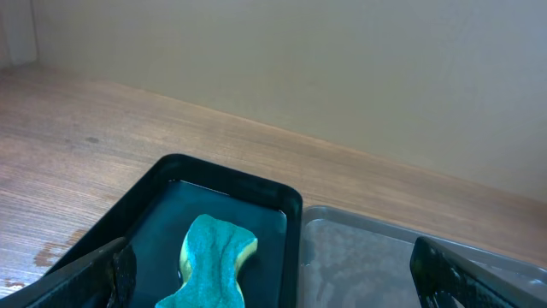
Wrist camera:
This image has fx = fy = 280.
In the end effector's own frame, reaching the sponge located at (209, 269) takes a move of 5.5 cm to the left, 12.2 cm down and 10.0 cm forward.
Counting only the direction the gripper points, the black tray located at (231, 174) is ahead of the jaw tips by 24.1 cm.
From the hand's current position, the black tray located at (231, 174) is to the left.
